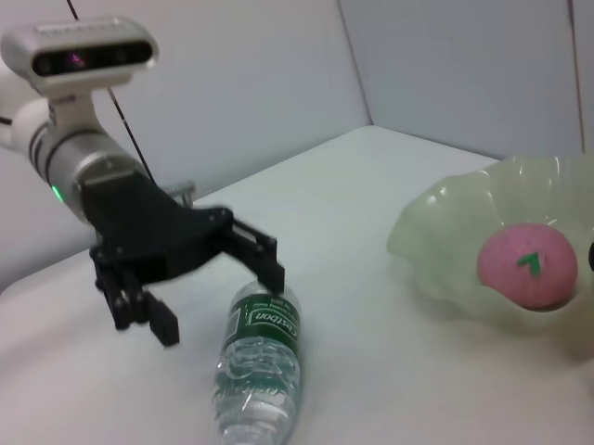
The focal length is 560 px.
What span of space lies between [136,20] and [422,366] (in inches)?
23.88

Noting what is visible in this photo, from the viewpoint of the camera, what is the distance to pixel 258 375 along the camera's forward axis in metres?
0.37

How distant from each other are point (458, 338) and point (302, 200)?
0.35m

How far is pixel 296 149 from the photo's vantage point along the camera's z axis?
0.91 meters

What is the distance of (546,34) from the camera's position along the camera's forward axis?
1.724 ft

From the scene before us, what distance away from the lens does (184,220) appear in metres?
0.35

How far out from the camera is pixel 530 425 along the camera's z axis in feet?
1.10

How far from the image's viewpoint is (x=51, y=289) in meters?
0.71

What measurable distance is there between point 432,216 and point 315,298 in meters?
0.13

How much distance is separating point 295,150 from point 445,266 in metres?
0.48

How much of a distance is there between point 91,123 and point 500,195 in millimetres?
355

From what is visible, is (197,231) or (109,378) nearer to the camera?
(197,231)

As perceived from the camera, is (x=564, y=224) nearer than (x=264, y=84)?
Yes

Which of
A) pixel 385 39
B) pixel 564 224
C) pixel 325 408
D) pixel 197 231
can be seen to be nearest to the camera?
pixel 197 231

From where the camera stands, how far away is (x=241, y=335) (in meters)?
0.40

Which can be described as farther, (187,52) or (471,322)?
(187,52)

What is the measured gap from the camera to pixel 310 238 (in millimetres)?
630

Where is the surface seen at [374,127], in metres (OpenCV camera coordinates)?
(0.115, -0.155, 0.902)

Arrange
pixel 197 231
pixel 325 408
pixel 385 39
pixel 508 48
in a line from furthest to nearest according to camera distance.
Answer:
pixel 385 39, pixel 508 48, pixel 325 408, pixel 197 231

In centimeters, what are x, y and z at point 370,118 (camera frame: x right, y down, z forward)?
(11.1, -17.3, 91.9)

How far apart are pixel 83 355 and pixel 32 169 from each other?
0.33 m

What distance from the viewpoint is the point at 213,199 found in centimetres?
82.5

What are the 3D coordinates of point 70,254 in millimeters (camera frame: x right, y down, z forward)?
(-338, 45, 824)
